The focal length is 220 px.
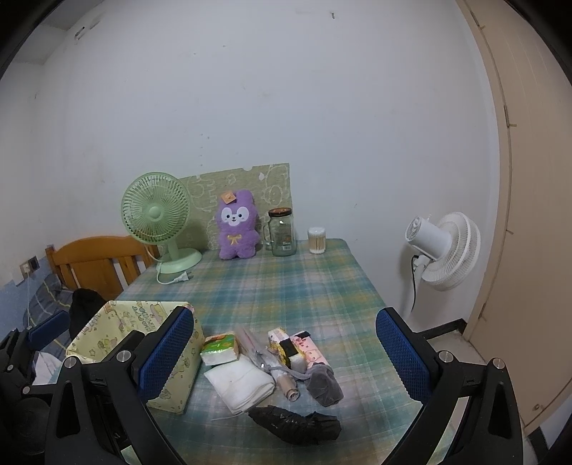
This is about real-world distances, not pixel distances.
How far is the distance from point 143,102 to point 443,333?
75.66 inches

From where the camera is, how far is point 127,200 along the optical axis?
49.6cm

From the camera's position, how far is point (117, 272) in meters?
0.818

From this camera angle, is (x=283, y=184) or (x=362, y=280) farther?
(x=283, y=184)

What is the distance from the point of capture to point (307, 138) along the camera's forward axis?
0.664m

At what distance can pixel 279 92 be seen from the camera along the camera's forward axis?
0.601 m

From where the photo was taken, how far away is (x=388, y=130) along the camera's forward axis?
2.117 feet

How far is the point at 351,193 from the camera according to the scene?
72.9 centimetres

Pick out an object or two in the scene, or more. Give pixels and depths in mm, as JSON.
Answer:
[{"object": "table", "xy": [286, 286], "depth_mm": 517}]

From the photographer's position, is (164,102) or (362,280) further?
(164,102)

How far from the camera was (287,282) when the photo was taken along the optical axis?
0.532m

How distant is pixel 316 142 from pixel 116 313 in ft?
2.387

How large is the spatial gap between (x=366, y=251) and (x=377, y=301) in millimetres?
419

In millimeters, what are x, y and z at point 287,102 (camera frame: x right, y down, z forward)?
(11, -472, 615)

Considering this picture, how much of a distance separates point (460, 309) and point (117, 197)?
186.1cm

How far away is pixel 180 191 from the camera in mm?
561

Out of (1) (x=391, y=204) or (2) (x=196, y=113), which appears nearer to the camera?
(2) (x=196, y=113)

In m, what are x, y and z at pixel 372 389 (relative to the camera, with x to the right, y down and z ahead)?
(0.120, 0.195, 0.236)
